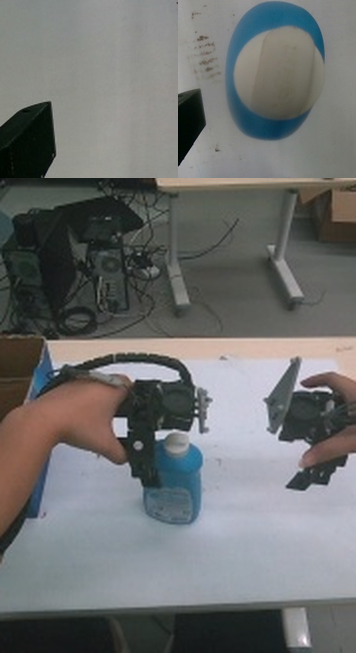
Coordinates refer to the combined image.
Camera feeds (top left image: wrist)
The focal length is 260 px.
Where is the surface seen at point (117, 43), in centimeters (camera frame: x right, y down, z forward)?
(2.7, -4.1, 23.3)

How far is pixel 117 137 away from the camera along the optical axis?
9.30 inches

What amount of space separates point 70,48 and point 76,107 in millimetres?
54

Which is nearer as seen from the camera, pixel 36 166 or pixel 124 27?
pixel 36 166

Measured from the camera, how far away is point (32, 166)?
83mm

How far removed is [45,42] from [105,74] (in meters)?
0.06

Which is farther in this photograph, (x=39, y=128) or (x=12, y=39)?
(x=12, y=39)

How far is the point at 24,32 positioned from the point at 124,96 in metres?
0.11

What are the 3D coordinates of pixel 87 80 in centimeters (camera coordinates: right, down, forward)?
(-0.1, -0.8, 23.8)

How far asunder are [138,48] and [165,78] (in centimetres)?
3.7

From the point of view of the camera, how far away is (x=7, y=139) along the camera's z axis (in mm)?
74

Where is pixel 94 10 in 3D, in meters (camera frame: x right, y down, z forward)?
(0.006, -0.071, 0.234)

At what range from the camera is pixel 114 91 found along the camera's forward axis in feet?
0.77

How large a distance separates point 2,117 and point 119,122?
0.11 meters

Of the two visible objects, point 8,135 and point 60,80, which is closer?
point 8,135

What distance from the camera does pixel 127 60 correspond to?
0.23 meters

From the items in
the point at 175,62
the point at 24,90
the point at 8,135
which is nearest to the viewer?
the point at 8,135

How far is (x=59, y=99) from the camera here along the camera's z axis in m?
0.24

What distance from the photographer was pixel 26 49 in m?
0.24

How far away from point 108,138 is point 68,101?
0.05 m

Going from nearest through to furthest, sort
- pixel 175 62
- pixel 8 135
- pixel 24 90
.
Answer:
1. pixel 8 135
2. pixel 175 62
3. pixel 24 90

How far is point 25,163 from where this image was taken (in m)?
0.08

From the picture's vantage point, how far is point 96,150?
23.9 centimetres
